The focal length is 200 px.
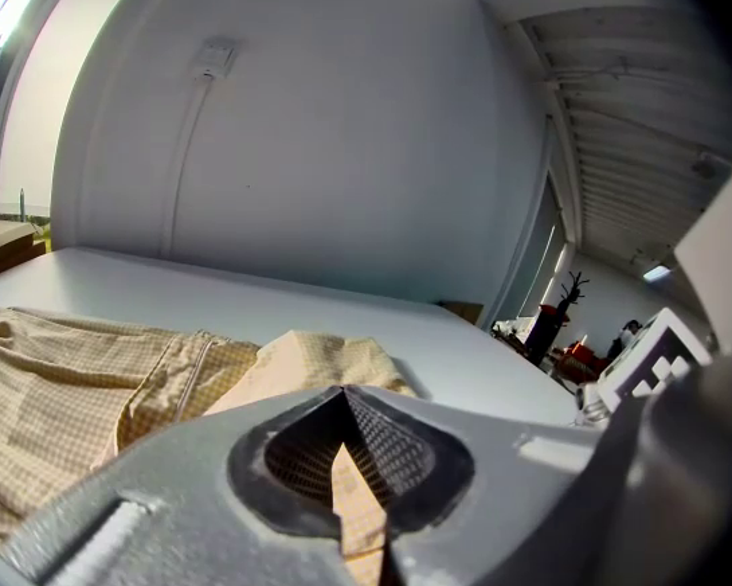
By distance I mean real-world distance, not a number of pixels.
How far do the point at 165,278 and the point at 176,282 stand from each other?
0.089 ft

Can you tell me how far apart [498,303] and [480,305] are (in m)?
0.31

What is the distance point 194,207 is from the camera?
35.9 centimetres

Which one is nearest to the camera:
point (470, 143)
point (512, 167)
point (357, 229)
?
point (357, 229)

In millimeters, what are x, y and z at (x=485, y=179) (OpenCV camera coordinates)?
(593, -543, 847)

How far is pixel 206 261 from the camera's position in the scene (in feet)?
1.38

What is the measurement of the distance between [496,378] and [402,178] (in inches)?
24.41

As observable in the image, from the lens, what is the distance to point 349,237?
23.98 inches

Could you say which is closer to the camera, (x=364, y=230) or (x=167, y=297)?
(x=167, y=297)

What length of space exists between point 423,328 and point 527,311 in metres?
3.65

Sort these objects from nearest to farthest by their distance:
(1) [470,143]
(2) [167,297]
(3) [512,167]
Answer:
1. (2) [167,297]
2. (1) [470,143]
3. (3) [512,167]

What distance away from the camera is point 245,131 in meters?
0.35

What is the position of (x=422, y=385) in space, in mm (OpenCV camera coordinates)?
(84, 134, 280)

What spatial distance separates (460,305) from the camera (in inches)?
44.78

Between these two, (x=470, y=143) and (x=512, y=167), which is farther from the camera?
(x=512, y=167)

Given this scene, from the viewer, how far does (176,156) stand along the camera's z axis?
11.35 inches

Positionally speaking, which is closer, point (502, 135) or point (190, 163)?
point (190, 163)

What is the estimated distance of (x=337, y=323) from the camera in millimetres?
375

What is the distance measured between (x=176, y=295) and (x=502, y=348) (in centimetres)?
76.6

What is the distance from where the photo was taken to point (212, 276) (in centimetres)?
36.5

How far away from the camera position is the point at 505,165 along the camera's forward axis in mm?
905

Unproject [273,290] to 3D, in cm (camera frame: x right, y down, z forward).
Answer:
(-19.8, -0.4, 40.7)

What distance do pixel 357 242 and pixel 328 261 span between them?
0.11 metres
